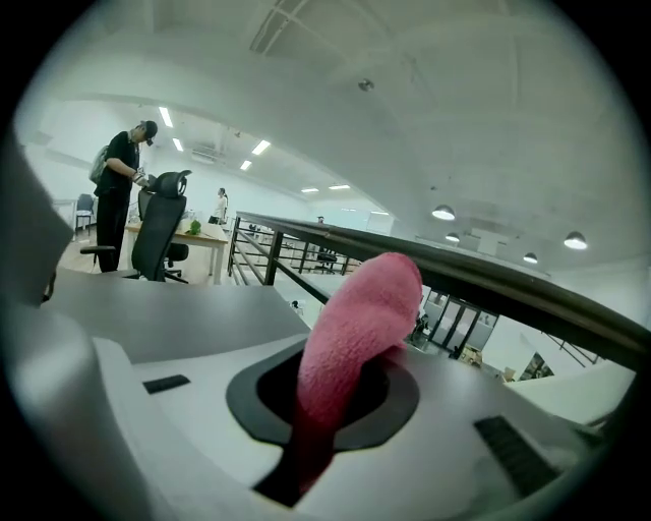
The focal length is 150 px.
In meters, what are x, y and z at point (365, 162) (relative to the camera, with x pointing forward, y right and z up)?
(2.773, 0.798, 1.938)

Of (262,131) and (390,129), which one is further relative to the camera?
(390,129)

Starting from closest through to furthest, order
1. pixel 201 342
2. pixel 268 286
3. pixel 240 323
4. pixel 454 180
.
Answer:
pixel 201 342, pixel 240 323, pixel 268 286, pixel 454 180

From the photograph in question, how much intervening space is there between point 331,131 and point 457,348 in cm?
865.9

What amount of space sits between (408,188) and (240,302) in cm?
487.6

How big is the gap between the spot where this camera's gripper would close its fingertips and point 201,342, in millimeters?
260

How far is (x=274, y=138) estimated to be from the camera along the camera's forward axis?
1810 mm

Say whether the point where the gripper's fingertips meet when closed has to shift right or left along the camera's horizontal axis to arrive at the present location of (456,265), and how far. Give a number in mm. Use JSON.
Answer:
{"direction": "right", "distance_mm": 234}

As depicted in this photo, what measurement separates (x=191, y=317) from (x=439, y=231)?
6.968 meters

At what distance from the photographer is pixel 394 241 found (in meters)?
0.318

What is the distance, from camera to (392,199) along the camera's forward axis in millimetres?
3790

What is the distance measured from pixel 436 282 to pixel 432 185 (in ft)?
15.829

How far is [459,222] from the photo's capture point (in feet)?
14.490

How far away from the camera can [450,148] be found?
7.296ft

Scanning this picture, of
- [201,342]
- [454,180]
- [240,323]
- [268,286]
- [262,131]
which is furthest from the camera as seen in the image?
[454,180]

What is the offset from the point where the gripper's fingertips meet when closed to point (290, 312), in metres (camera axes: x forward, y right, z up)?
(0.299, -0.093, -0.101)

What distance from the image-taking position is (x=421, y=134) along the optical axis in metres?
2.285

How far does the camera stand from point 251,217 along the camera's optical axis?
1.199 m

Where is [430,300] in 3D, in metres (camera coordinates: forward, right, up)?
(6.238, 4.895, -2.029)

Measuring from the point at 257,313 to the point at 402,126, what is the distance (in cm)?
372.2

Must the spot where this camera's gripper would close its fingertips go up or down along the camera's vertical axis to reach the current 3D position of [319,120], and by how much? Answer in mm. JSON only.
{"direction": "up", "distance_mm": 2254}

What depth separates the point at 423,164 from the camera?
9.943ft

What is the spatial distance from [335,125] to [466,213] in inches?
191.58

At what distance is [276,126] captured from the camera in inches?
68.22

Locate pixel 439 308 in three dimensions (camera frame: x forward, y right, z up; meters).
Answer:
(5.902, 5.214, -2.361)

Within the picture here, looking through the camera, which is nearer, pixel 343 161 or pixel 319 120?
pixel 319 120

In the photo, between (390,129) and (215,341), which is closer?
(215,341)
